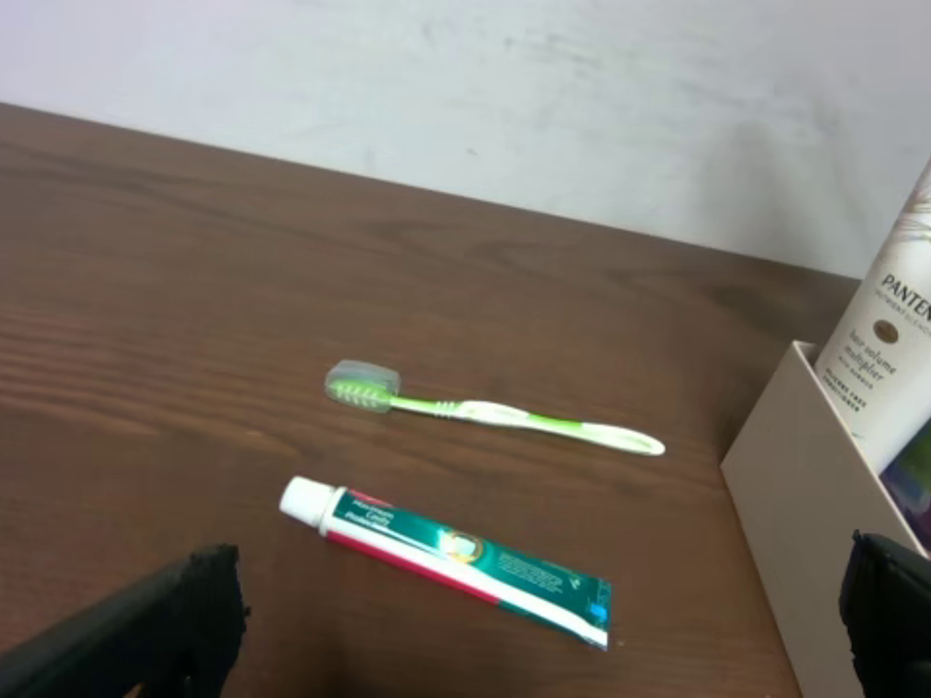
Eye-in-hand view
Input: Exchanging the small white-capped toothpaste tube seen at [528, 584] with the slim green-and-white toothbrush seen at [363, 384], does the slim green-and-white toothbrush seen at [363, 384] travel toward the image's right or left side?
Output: right
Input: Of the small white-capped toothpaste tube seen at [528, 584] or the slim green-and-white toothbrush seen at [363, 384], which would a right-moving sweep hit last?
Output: the small white-capped toothpaste tube
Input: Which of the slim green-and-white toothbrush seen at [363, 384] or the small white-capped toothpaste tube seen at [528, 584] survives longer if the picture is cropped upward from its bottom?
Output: the slim green-and-white toothbrush
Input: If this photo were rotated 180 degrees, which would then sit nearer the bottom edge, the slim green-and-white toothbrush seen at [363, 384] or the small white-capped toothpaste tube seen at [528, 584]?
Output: the slim green-and-white toothbrush
